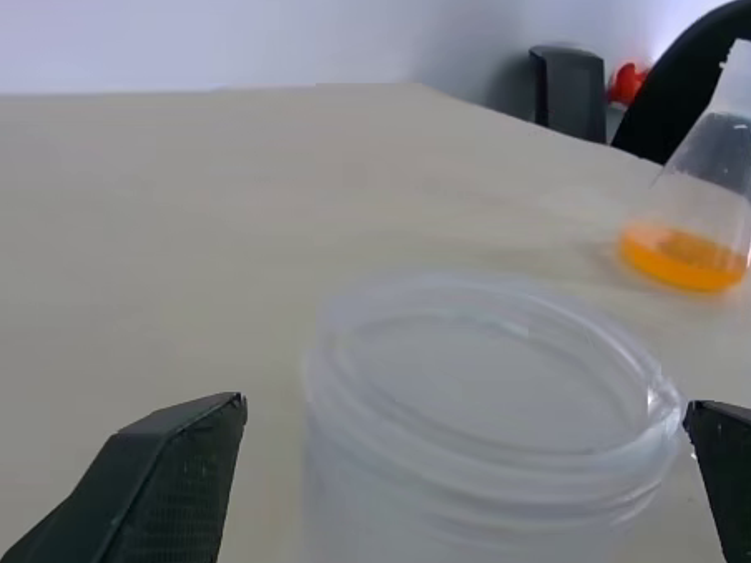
Taking its longest dimension, the orange liquid seen at (x=685, y=259) measures about 9 centimeters.
The orange liquid seen at (x=685, y=259) is approximately 4 centimeters in width.
The distance from the camera to the orange liquid seen at (x=685, y=259) is 44 centimeters.
